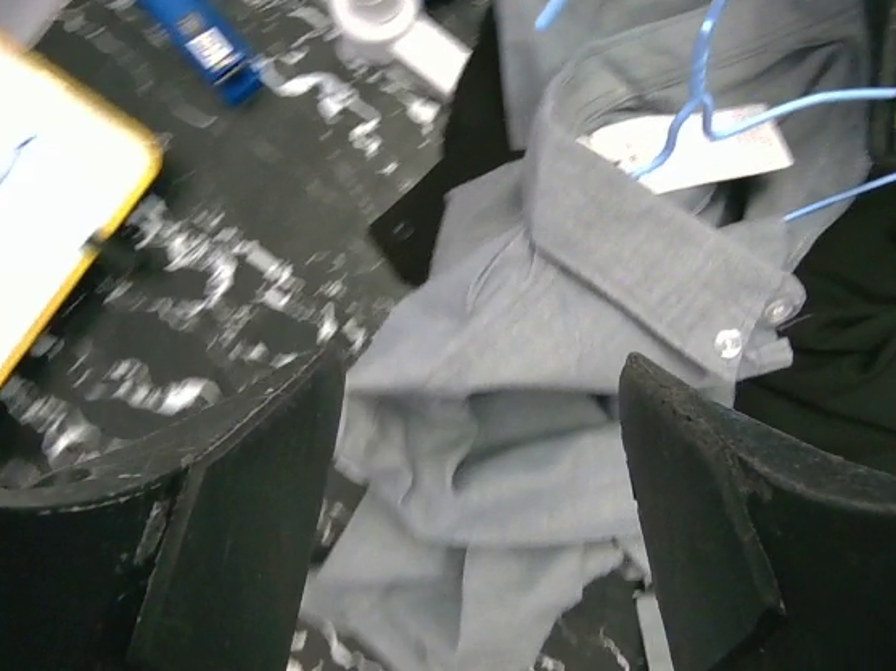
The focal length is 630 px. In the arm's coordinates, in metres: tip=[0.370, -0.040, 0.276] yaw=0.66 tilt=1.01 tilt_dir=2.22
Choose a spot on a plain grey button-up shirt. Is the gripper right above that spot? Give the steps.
Plain grey button-up shirt: at (481, 436)
Where the gripper would land: (476, 372)
Offset right in the picture ≈ 0.004 m
Offset up in the picture ≈ -0.029 m
Picture right, in the arm's axes = (cos(yaw), sin(yaw)) = (cos(0.66), sin(0.66)) = (0.790, 0.613)
Picture up, in the arm's axes = (-sin(yaw), cos(yaw)) = (-0.613, 0.790)
Move = offset right · picture right + offset up · picture up = 0.004 · (0.790, 0.613) + (-0.029) · (-0.613, 0.790) = (0.021, -0.020) m
Target = tip + move = (0.370, -0.040) + (0.021, -0.020) = (0.391, -0.060) m
Distance to move = √(0.021² + (-0.020)²) = 0.029 m
Lined up (within 0.02 m)? 0.029 ≥ 0.02, so no
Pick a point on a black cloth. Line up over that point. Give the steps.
Black cloth: at (895, 385)
Where the gripper would land: (476, 372)
Offset right in the picture ≈ 0.247 m
Offset up in the picture ≈ -0.005 m
Picture right, in the arm's axes = (cos(yaw), sin(yaw)) = (cos(0.66), sin(0.66)) = (0.790, 0.613)
Picture up, in the arm's axes = (-sin(yaw), cos(yaw)) = (-0.613, 0.790)
Move = offset right · picture right + offset up · picture up = 0.247 · (0.790, 0.613) + (-0.005) · (-0.613, 0.790) = (0.198, 0.147) m
Target = tip + move = (0.370, -0.040) + (0.198, 0.147) = (0.568, 0.107) m
Distance to move = √(0.198² + 0.147²) = 0.247 m
Already lined up (within 0.02 m)? 0.247 ≥ 0.02, so no
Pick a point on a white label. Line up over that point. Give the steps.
White label: at (631, 144)
Where the gripper would land: (476, 372)
Offset right in the picture ≈ 0.082 m
Offset up in the picture ≈ 0.120 m
Picture right, in the arm's axes = (cos(yaw), sin(yaw)) = (cos(0.66), sin(0.66)) = (0.790, 0.613)
Picture up, in the arm's axes = (-sin(yaw), cos(yaw)) = (-0.613, 0.790)
Move = offset right · picture right + offset up · picture up = 0.082 · (0.790, 0.613) + 0.120 · (-0.613, 0.790) = (-0.009, 0.145) m
Target = tip + move = (0.370, -0.040) + (-0.009, 0.145) = (0.361, 0.105) m
Distance to move = √((-0.009)² + 0.145²) = 0.145 m
Already lined up (within 0.02 m)? 0.145 ≥ 0.02, so no
